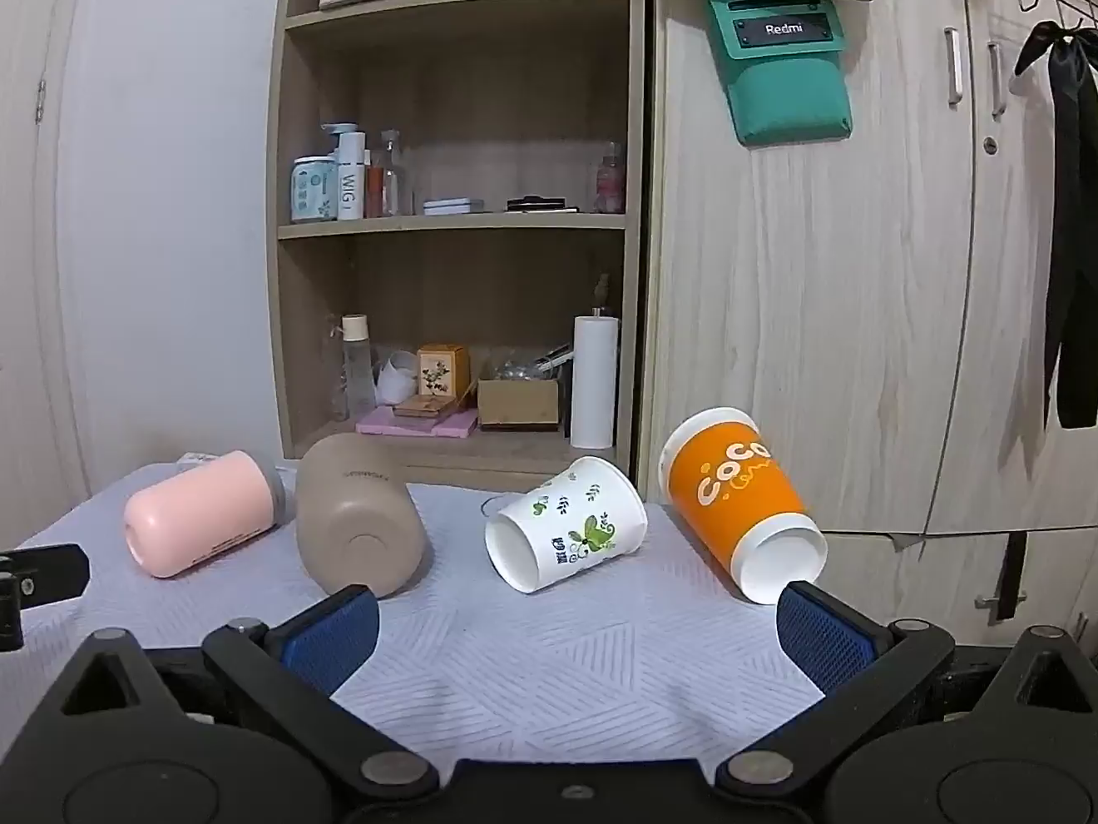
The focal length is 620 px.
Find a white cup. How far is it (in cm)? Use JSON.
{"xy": [567, 534], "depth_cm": 35.6}
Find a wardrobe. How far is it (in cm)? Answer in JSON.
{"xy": [875, 289], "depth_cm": 63.1}
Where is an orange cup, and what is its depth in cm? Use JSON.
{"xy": [742, 505], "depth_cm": 36.8}
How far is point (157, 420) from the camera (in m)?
1.214
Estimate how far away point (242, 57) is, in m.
0.935
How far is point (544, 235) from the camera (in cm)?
96.7
